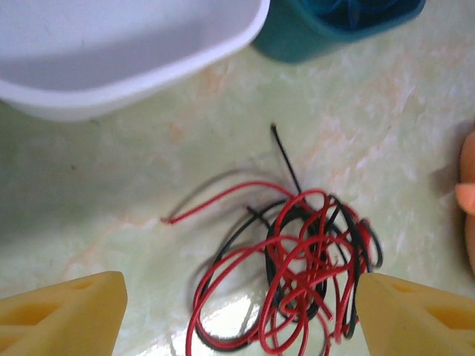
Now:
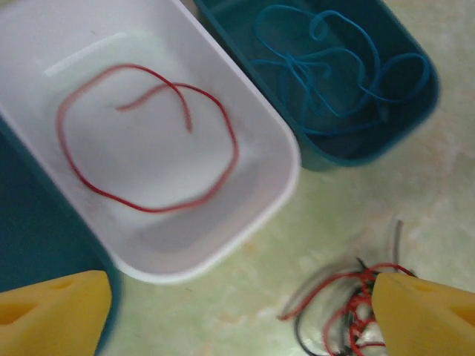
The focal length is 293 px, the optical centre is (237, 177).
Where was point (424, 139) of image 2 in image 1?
[385, 70]
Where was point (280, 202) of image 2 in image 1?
[237, 44]
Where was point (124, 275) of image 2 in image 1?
out of view
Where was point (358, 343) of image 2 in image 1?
[288, 269]
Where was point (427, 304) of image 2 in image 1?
on the gripper
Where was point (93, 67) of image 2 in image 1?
out of view
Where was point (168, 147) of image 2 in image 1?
out of view
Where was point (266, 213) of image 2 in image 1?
[215, 51]
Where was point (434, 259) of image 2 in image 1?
[375, 194]
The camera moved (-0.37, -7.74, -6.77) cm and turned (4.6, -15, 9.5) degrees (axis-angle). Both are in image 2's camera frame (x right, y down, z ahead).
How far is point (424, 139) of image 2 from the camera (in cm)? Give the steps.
Same point in image 1: (385, 70)
Lens distortion: small
Corrected for the turn = (385, 70) rotated by (-4.6, 15, -9.5) degrees = (468, 46)
Disparity in y = 46 − 139 = -93 px
Pixels from centre = 46 − 177 = -131 px
Depth = (focal length × move down − pixels from centre × move ahead) / disparity = (293 × (-7.74) − (-131) × (-6.77)) / (-93) = (-2267.82 − 886.87) / (-93) = -3154.69 / (-93) = 33.9 cm
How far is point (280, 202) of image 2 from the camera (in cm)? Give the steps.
Same point in image 1: (237, 44)
Lens distortion: small
Corrected for the turn = (237, 44) rotated by (-4.6, 15, -9.5) degrees = (294, 64)
Disparity in y = 64 − 202 = -138 px
Pixels from centre = 64 − 177 = -113 px
Depth = (focal length × move down − pixels from centre × move ahead) / disparity = (293 × (-7.74) − (-113) × (-6.77)) / (-138) = (-2267.82 − 765.01) / (-138) = -3032.83 / (-138) = 22.0 cm
